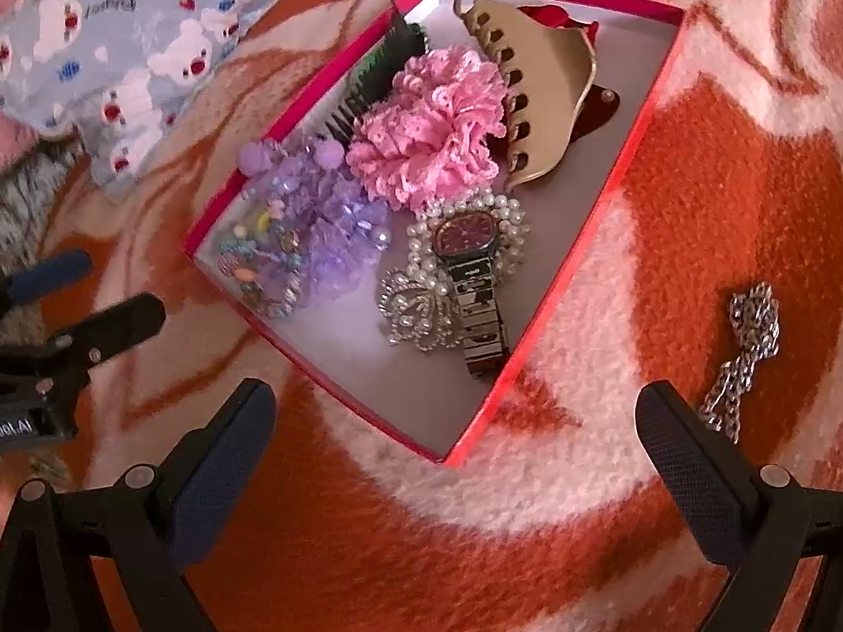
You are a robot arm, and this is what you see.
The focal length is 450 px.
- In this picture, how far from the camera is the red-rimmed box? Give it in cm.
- Around 18 centimeters.
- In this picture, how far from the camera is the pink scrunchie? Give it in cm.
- Around 21 centimeters.
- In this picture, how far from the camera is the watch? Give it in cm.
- Around 19 centimeters.
